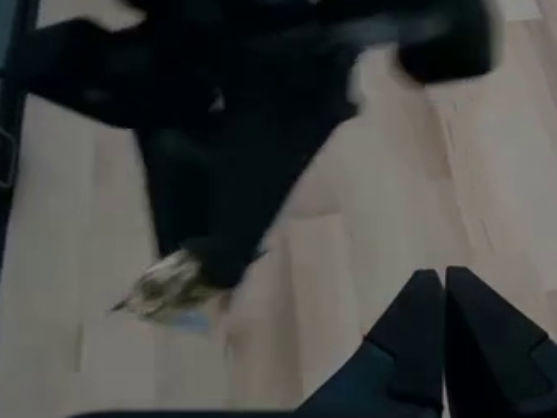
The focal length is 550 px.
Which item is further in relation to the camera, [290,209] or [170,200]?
[290,209]

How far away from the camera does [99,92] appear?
23.4 cm

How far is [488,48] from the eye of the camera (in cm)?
16.4

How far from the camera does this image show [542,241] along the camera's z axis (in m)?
0.39

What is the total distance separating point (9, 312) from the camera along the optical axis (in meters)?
0.41

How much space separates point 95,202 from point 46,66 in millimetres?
231

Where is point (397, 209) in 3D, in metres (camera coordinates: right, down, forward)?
(0.092, 0.000, 0.417)

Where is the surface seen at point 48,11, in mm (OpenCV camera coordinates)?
(-205, -180, 535)

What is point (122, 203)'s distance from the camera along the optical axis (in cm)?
43.9

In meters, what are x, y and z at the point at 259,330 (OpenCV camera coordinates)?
(-0.011, 0.083, 0.386)

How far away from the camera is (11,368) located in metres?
0.39

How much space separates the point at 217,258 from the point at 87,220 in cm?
28.0

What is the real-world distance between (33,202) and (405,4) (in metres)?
0.37

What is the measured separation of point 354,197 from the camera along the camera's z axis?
16.72 inches

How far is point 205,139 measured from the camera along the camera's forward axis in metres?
0.21

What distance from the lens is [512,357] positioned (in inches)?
2.51

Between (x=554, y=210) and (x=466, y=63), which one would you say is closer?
(x=466, y=63)

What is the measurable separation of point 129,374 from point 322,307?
0.13 meters

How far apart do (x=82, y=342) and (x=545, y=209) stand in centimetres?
34.9

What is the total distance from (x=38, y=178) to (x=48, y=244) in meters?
0.06

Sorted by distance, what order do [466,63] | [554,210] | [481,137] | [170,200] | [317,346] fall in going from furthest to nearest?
[481,137] > [554,210] > [317,346] > [170,200] > [466,63]

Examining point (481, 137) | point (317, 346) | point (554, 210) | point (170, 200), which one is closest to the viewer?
point (170, 200)

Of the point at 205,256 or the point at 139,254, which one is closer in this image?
the point at 205,256
